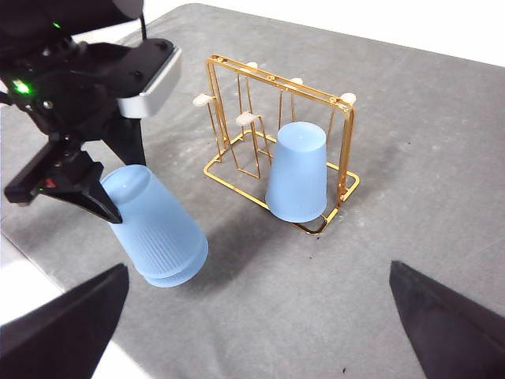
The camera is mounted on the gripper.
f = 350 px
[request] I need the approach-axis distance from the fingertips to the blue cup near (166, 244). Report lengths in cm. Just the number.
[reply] 21.1
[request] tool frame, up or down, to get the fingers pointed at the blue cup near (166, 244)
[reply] down
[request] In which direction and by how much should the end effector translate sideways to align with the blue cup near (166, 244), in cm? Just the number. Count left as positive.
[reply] 9.4
